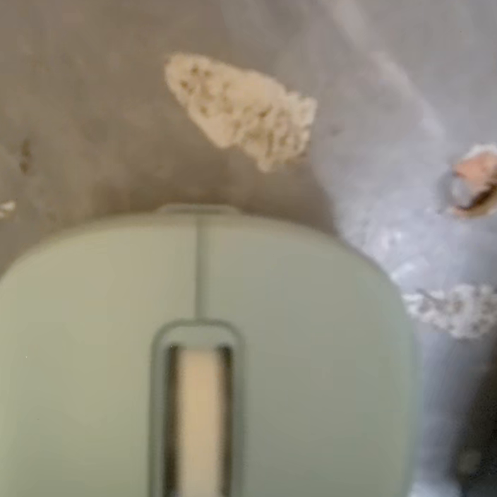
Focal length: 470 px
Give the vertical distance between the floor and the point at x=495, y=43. ~0.0 cm
